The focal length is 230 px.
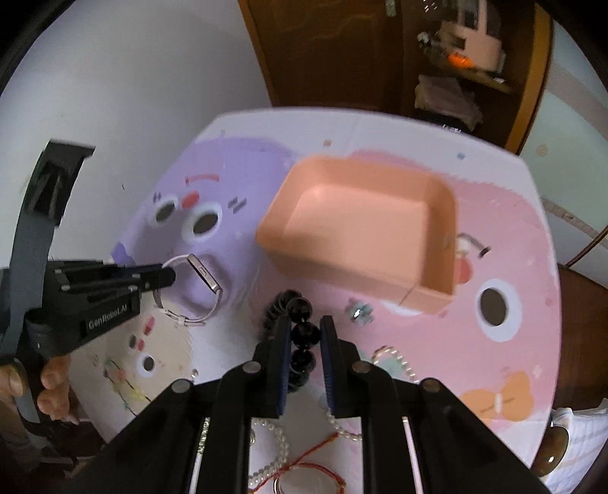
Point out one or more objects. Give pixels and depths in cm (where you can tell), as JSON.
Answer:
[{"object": "wooden cabinet", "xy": [334, 53]}, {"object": "pearl necklace", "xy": [273, 447]}, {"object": "red string bracelet", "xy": [308, 452]}, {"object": "black bead bracelet", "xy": [300, 333]}, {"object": "watch", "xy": [205, 280], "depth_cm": 24.1}]

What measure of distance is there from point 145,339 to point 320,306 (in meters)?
0.214

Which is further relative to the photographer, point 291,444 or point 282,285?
point 282,285

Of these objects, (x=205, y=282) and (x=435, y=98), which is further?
(x=435, y=98)

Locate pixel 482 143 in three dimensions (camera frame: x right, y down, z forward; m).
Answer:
(0.317, -0.212, 0.283)

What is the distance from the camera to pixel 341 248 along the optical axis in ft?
0.770

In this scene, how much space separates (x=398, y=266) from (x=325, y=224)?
0.297 feet

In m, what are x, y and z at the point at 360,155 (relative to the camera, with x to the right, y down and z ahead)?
(0.079, -0.151, 0.300)

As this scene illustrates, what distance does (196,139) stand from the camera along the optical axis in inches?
16.39

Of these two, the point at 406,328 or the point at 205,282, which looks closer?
the point at 406,328

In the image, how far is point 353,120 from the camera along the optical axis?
1.128 feet

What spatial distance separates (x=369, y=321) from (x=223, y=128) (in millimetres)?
459

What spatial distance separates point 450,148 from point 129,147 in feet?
3.207

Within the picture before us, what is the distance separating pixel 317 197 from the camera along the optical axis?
271mm

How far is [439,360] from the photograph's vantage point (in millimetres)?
169

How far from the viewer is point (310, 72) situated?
1.051 meters

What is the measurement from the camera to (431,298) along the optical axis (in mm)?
162

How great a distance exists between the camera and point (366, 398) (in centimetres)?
6.6
